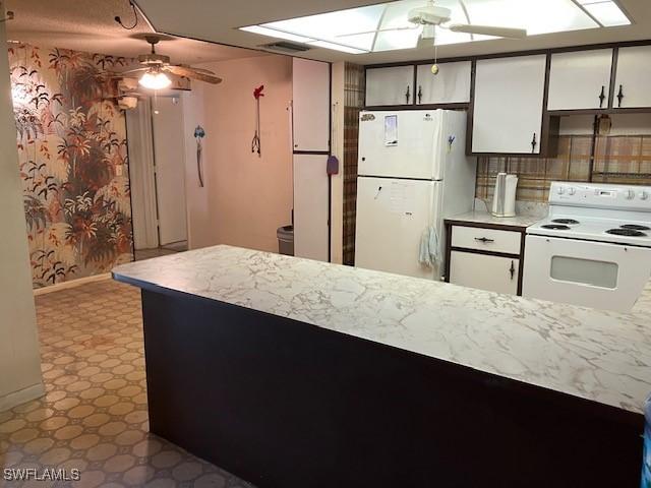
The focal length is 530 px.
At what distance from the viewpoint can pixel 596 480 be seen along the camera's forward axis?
4.66 ft

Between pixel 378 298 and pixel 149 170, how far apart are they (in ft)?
18.5

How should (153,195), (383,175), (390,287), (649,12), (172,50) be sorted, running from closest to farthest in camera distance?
(390,287), (649,12), (383,175), (172,50), (153,195)

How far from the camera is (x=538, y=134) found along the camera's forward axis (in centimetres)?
384

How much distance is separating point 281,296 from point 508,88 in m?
2.73

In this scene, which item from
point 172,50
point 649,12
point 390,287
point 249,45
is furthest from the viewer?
point 172,50

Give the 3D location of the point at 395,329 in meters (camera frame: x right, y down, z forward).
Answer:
(0.22, 0.27, 1.69)

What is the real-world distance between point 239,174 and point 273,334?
4.30 metres

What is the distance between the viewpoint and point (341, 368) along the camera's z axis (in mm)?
1928

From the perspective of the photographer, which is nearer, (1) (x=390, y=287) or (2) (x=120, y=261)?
(1) (x=390, y=287)

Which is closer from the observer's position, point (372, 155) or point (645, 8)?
point (645, 8)

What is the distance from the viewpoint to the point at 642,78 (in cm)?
342

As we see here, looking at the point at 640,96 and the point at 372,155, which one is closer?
the point at 640,96

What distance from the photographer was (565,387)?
1.30 metres

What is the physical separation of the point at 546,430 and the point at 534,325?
0.36 m

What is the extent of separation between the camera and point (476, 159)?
4422mm

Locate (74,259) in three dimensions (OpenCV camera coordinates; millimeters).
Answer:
(-2575, 162, 5477)

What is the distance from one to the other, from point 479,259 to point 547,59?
149 centimetres

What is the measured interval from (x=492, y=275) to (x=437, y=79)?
5.17 ft

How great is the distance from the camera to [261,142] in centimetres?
589

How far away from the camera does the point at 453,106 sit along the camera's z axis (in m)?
4.19

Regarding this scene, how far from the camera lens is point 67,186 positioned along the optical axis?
17.4 ft

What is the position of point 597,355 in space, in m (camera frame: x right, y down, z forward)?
(0.76, 0.31, 1.49)
